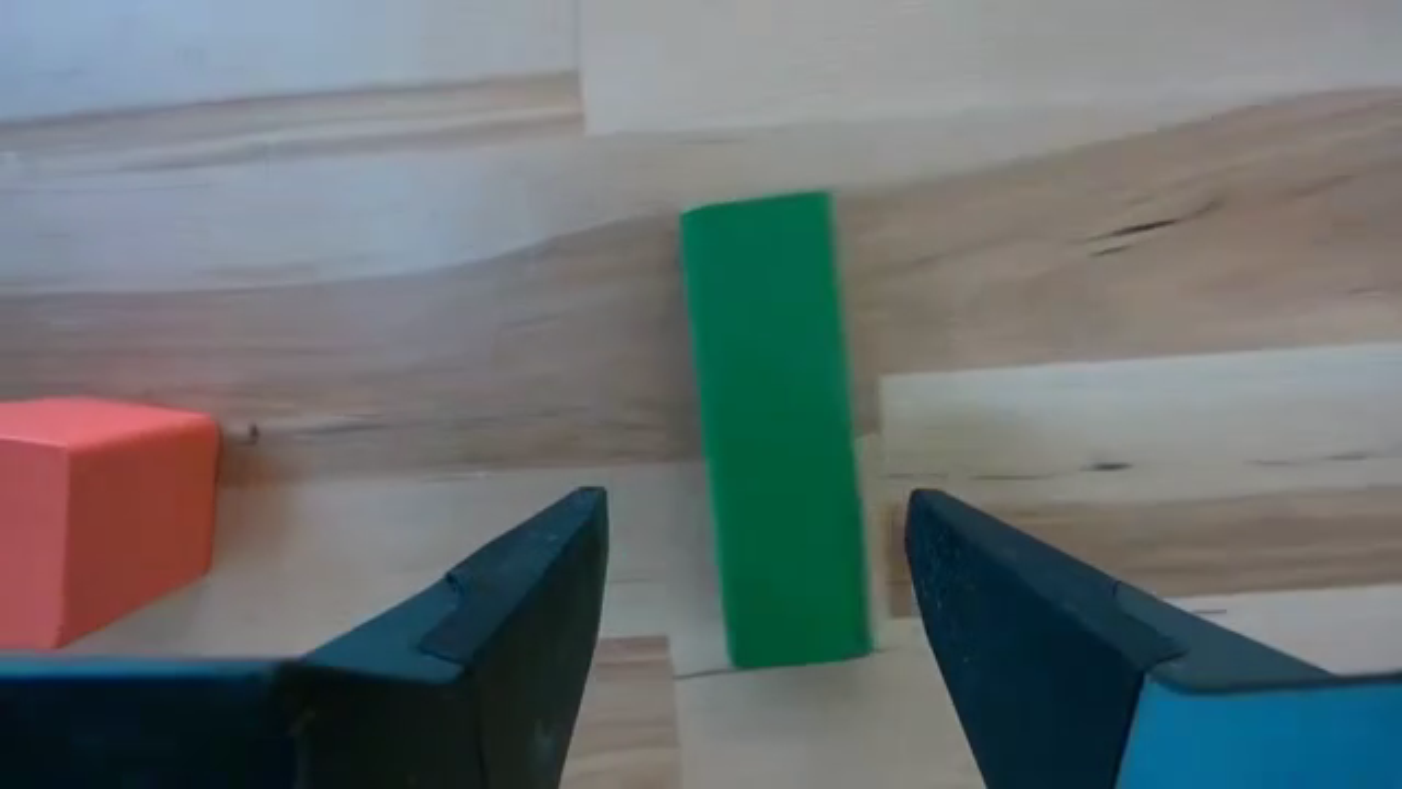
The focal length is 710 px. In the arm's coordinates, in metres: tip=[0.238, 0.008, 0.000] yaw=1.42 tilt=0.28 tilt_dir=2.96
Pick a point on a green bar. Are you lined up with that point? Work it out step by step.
Green bar: at (765, 428)
Where the gripper would land: (770, 524)
Gap right in the image ≈ 0.000 m
Gap up in the image ≈ 0.015 m
Image right, in the arm's axes = (cos(yaw), sin(yaw)) = (cos(1.42), sin(1.42)) = (0.150, 0.989)
Image up, in the arm's axes = (-sin(yaw), cos(yaw)) = (-0.989, 0.150)
Move = gap right × image right + gap up × image up = 0.000 × (0.150, 0.989) + 0.015 × (-0.989, 0.150) = (-0.015, 0.002) m
New position = tip + move = (0.238, 0.008) + (-0.015, 0.002) = (0.223, 0.010) m
Length of the move = √((-0.015)² + 0.002²) = 0.015 m
Lined up (within 0.02 m)? 0.015 < 0.02, so yes
